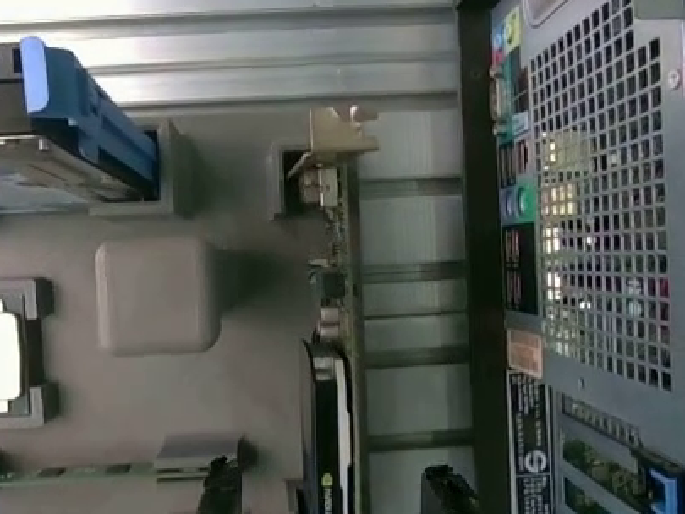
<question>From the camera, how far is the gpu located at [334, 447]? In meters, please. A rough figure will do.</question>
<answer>0.23</answer>
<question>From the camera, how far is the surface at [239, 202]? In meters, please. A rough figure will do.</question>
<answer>0.30</answer>
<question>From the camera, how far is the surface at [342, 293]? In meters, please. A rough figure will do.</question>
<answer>0.23</answer>
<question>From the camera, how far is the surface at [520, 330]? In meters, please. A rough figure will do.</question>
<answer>0.28</answer>
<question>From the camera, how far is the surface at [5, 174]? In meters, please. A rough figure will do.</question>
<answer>0.19</answer>
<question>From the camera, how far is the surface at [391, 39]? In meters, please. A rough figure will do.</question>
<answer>0.31</answer>
